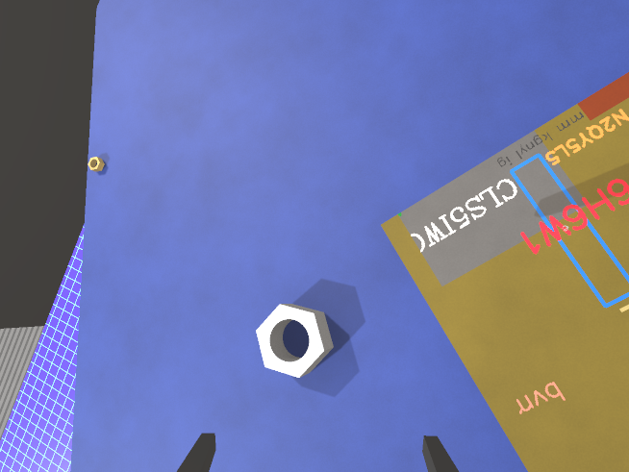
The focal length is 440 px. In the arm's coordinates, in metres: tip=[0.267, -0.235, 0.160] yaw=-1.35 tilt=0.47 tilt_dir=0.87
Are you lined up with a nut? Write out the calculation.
Nut: pixel (277, 347)
Going straight down, the gripper lands at: (384, 375)
Gap right in the image ≈ -0.064 m
Gap up in the image ≈ 0.015 m
Image right, in the arm's axes = (cos(yaw), sin(yaw)) = (cos(-1.35), sin(-1.35)) = (0.219, -0.976)
Image up, in the arm's axes = (-sin(yaw), cos(yaw)) = (0.976, 0.219)
Move = gap right × image right + gap up × image up = -0.064 × (0.219, -0.976) + 0.015 × (0.976, 0.219) = (0.001, 0.066) m
Target = tip + move = (0.267, -0.235) + (0.001, 0.066) = (0.268, -0.169) m
Length of the move = √(0.001² + 0.066²) = 0.066 m
Lined up (within 0.02 m)? 0.066 ≥ 0.02, so no
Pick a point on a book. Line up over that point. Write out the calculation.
Book: pixel (566, 294)
Going straight down, the gripper lands at: (384, 375)
Gap right in the image ≈ 0.091 m
Gap up in the image ≈ 0.048 m
Image right, in the arm's axes = (cos(yaw), sin(yaw)) = (cos(-1.35), sin(-1.35)) = (0.219, -0.976)
Image up, in the arm's axes = (-sin(yaw), cos(yaw)) = (0.976, 0.219)
Move = gap right × image right + gap up × image up = 0.091 × (0.219, -0.976) + 0.048 × (0.976, 0.219) = (0.067, -0.078) m
Target = tip + move = (0.267, -0.235) + (0.067, -0.078) = (0.334, -0.313) m
Length of the move = √(0.067² + (-0.078)²) = 0.103 m
Lined up already (within 0.02 m)? 0.103 ≥ 0.02, so no
